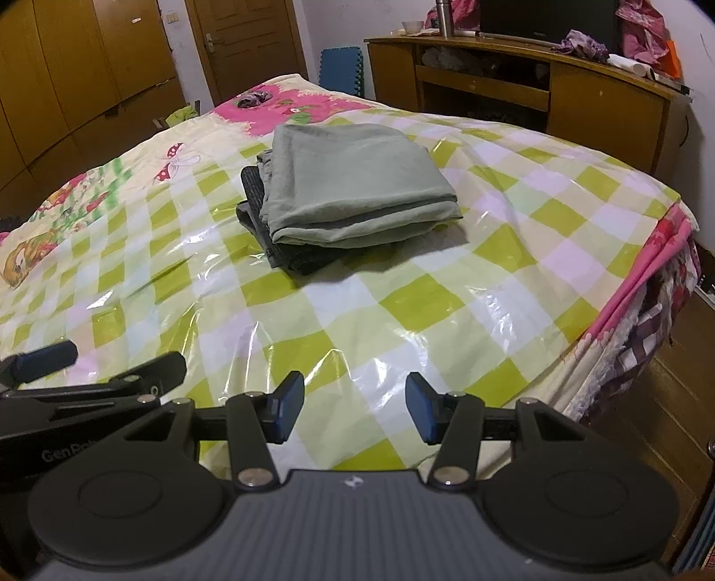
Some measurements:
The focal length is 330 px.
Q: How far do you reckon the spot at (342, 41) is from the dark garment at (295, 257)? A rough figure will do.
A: 261 centimetres
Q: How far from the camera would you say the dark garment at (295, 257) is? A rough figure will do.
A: 33 centimetres
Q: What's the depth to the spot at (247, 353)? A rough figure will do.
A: 25 centimetres
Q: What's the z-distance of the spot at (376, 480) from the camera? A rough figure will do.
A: 6 centimetres
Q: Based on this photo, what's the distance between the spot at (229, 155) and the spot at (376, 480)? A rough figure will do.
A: 73 centimetres
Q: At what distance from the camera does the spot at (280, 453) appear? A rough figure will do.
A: 22 centimetres
